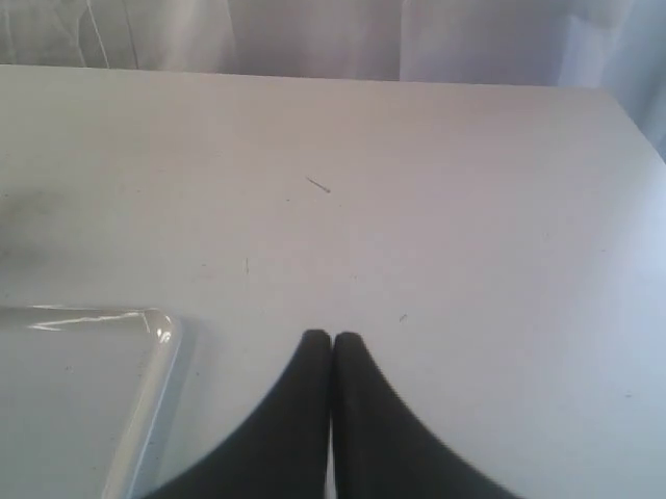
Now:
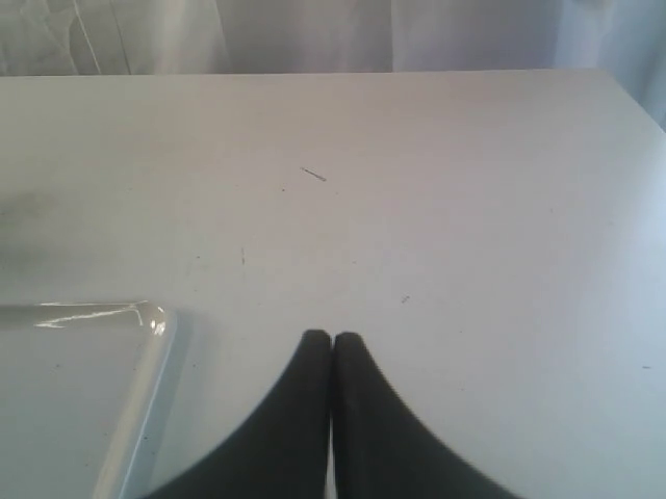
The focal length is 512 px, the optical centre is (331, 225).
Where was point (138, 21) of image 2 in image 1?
[149, 16]
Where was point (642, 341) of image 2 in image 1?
[628, 370]
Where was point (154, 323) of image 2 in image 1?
[160, 331]
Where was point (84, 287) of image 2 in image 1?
[92, 289]
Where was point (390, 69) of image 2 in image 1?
[397, 77]
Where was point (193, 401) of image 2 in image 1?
[196, 410]
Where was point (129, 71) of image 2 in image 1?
[137, 65]
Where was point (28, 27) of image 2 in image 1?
[38, 17]
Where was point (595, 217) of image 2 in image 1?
[590, 243]
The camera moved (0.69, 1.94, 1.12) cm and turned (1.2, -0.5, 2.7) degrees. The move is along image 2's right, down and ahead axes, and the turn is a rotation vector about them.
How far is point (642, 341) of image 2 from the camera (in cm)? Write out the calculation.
Match in image 1: (628, 370)
Lens distortion: small
Corrected for the turn = (628, 370) rotated by (-1.2, 0.5, -2.7) degrees = (643, 368)
Disparity in y = 368 - 341 = 27 px
Pixels from centre = 368 - 225 = 143 px
Depth = (focal length × move down - pixels from centre × move ahead) / disparity = (512 × 1.94 - 143 × 1.12) / 27 = (993.28 - 160.16) / 27 = 833.12 / 27 = 30.9 cm
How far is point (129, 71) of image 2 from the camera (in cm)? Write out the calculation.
Match in image 1: (137, 65)
Lens distortion: small
Corrected for the turn = (137, 65) rotated by (-1.2, 0.5, -2.7) degrees = (136, 86)
Disparity in y = 86 - 71 = 15 px
Pixels from centre = 86 - 225 = -139 px
Depth = (focal length × move down - pixels from centre × move ahead) / disparity = (512 × 1.94 - (-139) × 1.12) / 15 = (993.28 - (-155.68)) / 15 = 1148.96 / 15 = 76.6 cm
